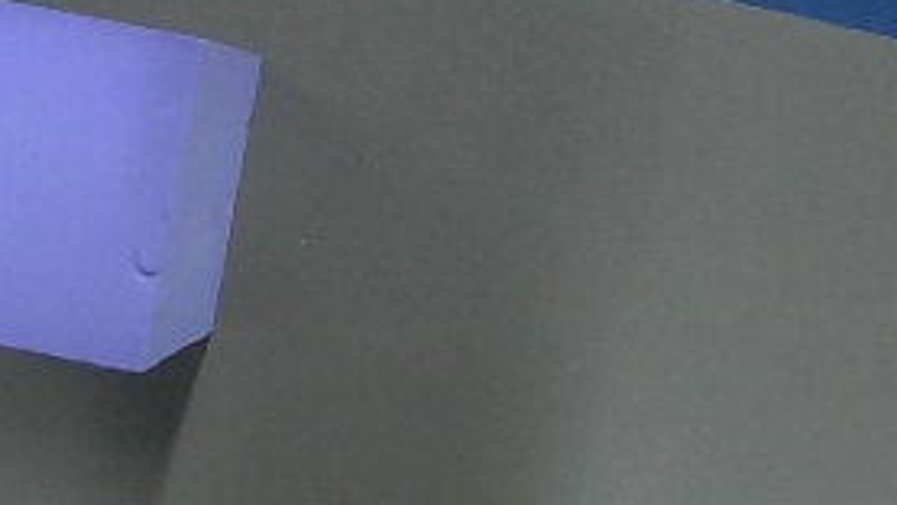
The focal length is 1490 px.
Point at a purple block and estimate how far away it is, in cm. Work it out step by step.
Pixel: (40, 157)
Edges: (6, 346), (72, 16)
Span in pixels = sqrt((72 - 6)**2 + (346 - 16)**2) = 337 px
Real span ~ 5.9 cm
Depth = focal length * real span / span in pixels = 1490 * 5.9 / 337 = 26.1 cm
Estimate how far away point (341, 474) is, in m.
0.319
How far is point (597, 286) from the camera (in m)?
0.316
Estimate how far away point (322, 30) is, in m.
0.322
